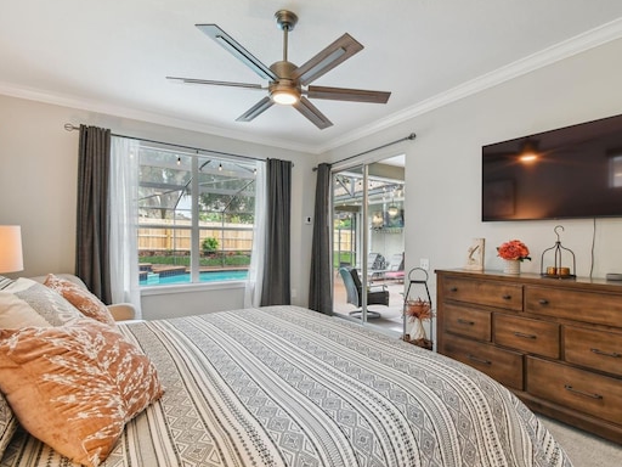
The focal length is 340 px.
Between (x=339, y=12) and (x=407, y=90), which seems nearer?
(x=339, y=12)

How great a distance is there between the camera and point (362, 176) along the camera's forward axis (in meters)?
4.65

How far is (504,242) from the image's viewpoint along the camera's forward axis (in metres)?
2.84

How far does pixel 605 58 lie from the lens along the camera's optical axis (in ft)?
7.43

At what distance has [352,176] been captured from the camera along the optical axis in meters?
4.91

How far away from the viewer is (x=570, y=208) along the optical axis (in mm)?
2346

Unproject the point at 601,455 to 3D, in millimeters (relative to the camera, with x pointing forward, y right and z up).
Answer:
(1800, 1690, -1287)

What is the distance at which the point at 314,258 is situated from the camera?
17.0 ft

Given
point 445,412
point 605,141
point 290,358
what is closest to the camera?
point 445,412

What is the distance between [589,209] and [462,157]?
124 centimetres

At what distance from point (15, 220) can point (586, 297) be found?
4.87 metres

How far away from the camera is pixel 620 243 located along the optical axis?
7.08 ft

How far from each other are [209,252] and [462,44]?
12.3 feet

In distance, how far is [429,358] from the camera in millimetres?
1534

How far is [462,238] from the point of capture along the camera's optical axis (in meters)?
3.21

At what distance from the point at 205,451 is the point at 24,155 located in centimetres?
393

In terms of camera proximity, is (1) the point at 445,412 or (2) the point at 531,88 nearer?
(1) the point at 445,412

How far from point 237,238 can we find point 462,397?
4.05 meters

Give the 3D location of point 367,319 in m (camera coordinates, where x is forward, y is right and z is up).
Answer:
(4.57, 0.79, -1.17)

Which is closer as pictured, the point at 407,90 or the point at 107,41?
the point at 107,41

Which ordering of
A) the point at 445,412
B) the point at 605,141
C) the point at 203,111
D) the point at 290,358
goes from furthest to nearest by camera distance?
the point at 203,111
the point at 605,141
the point at 290,358
the point at 445,412

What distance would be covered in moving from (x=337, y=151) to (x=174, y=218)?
2.43m

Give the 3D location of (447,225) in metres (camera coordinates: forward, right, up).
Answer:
(3.36, 1.41, 0.08)
